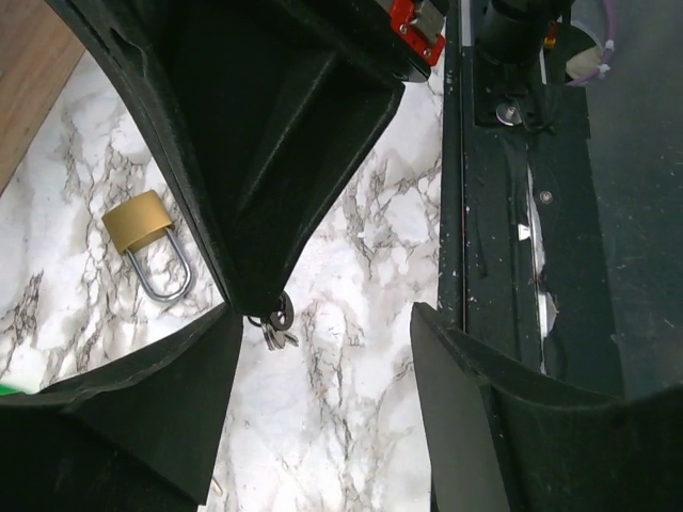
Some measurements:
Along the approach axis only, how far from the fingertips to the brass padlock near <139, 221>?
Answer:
200 millimetres.
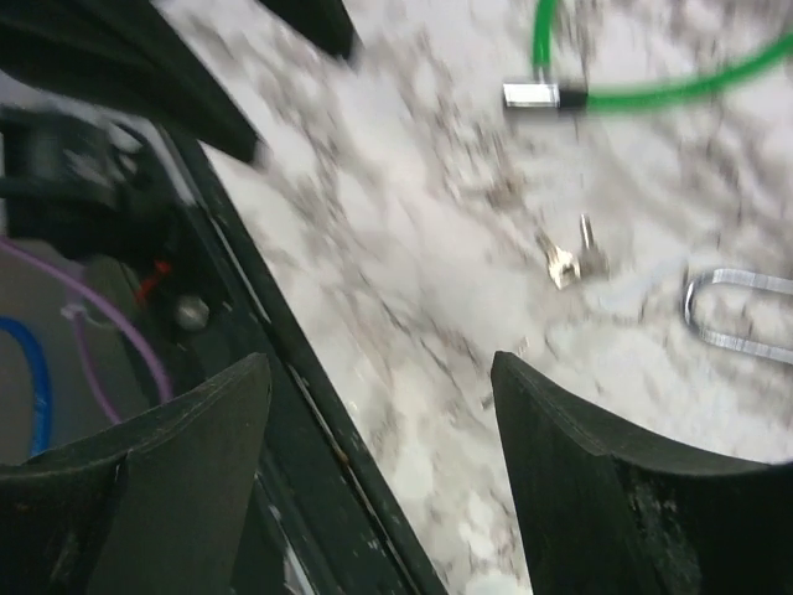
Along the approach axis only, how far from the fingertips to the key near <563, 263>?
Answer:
151 millimetres.
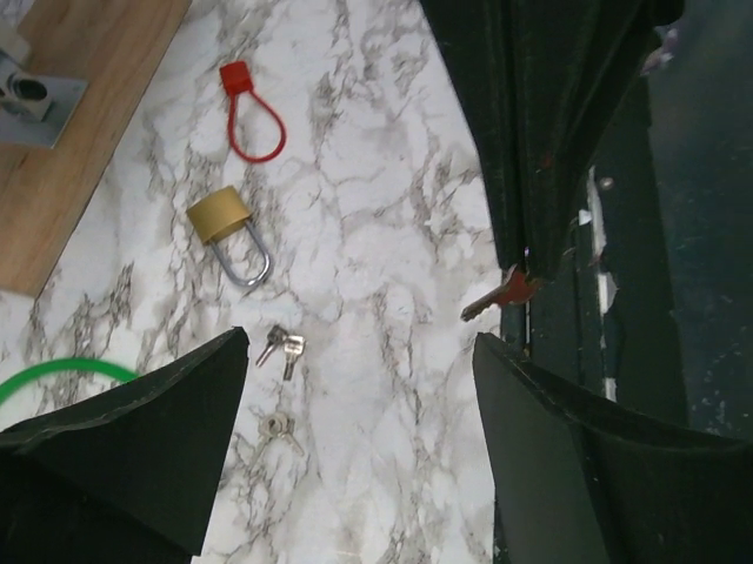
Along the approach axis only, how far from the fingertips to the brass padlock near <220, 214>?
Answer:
276 millimetres.
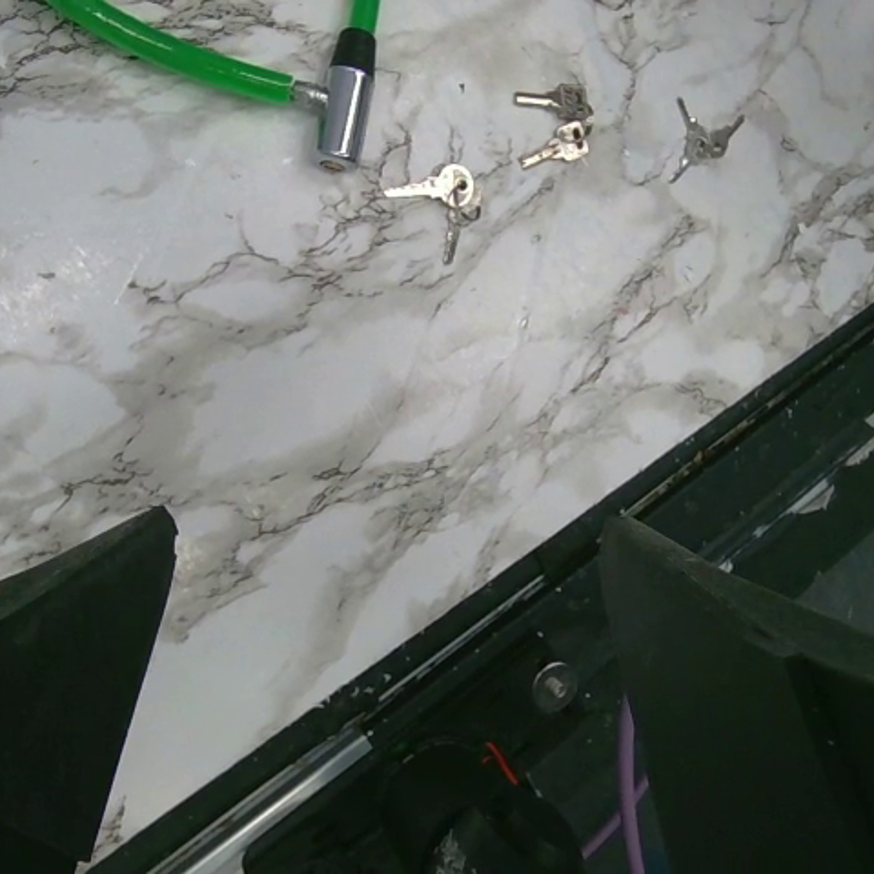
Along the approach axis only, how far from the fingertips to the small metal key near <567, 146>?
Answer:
279 millimetres.
